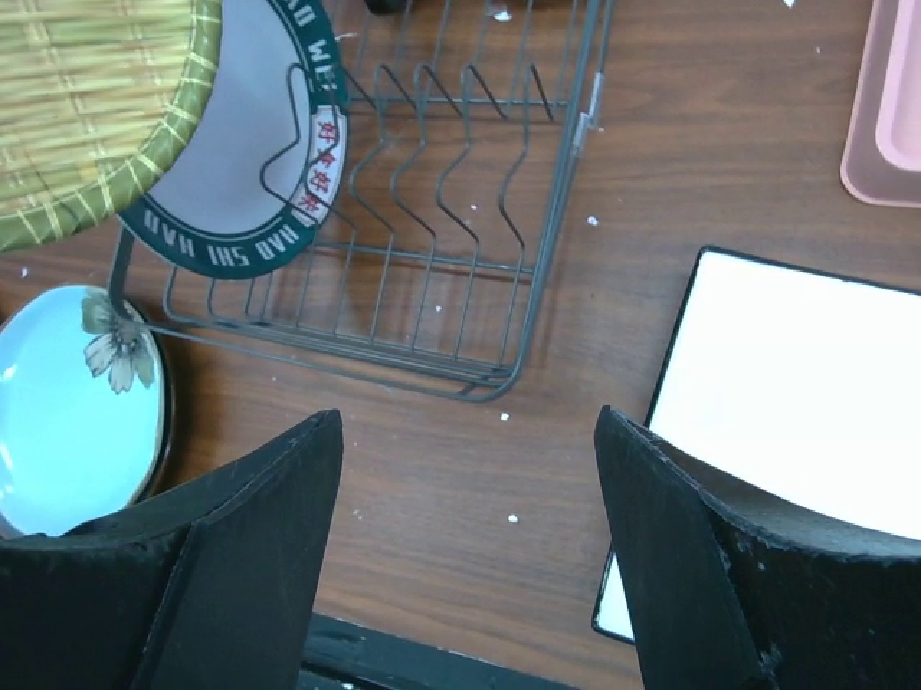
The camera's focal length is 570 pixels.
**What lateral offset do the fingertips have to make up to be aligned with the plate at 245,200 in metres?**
0.138 m left

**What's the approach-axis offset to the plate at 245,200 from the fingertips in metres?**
0.211 m

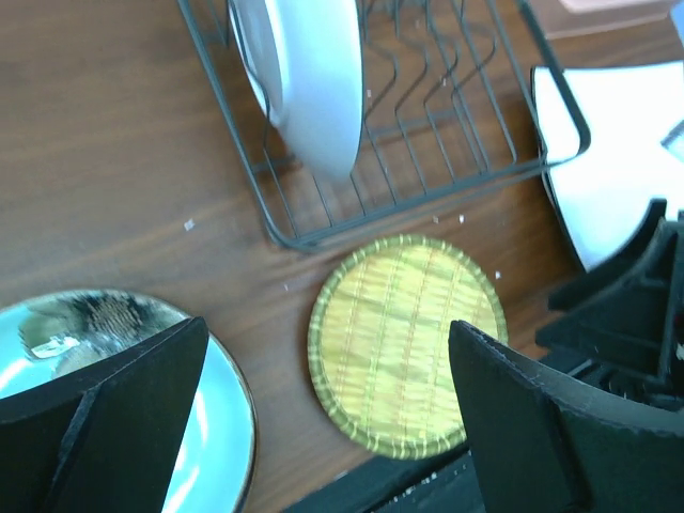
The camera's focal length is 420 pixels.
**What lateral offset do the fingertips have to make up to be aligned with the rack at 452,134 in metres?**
0.111 m right

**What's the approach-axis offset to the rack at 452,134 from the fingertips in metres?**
0.278 m

